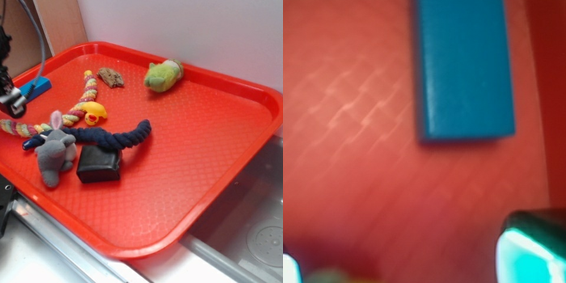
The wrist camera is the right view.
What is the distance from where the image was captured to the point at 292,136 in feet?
0.302

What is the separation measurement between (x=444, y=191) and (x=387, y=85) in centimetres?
4.6

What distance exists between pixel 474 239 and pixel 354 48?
86 mm

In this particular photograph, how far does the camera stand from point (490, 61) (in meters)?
0.093

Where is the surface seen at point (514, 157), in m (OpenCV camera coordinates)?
(0.036, 0.006, 0.109)

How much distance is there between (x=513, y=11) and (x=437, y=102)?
61mm

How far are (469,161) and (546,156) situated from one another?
3.2cm

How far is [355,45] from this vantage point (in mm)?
100

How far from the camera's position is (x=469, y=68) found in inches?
3.57

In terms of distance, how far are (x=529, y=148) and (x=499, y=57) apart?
0.129 ft

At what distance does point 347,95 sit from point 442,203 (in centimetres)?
5.4

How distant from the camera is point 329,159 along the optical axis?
0.094m

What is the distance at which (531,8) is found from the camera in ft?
0.378

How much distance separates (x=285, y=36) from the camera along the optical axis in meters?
0.095

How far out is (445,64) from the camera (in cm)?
8.9

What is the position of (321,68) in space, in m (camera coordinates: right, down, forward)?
(-0.038, -0.027, 0.097)

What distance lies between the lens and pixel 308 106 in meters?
0.094

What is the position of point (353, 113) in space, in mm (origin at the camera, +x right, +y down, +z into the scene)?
(-26, -10, 97)
